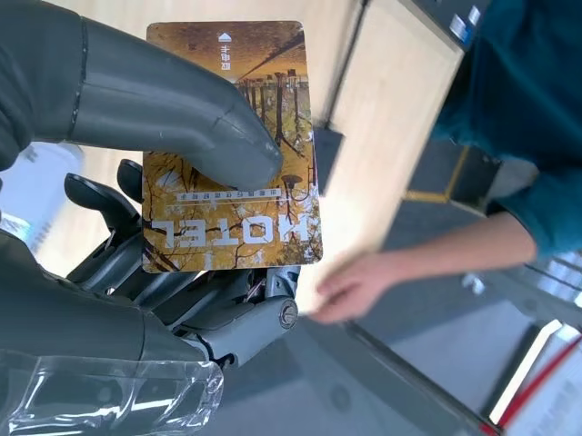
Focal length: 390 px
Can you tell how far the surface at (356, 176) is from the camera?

About 47 cm.

